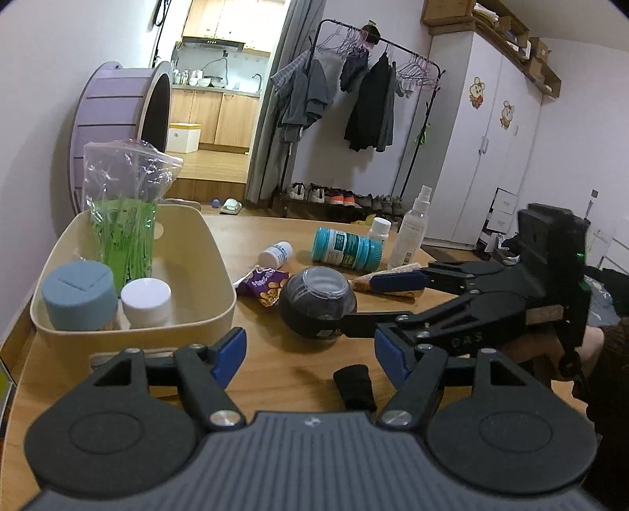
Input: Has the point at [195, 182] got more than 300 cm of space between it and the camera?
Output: no
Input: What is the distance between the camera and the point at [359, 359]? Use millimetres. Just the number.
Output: 253
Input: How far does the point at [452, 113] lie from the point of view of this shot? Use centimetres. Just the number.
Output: 178.0
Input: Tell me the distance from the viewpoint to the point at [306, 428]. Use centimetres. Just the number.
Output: 5.5
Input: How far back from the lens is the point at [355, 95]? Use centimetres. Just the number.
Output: 193.4
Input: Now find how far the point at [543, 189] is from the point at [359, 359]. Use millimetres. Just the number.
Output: 2908
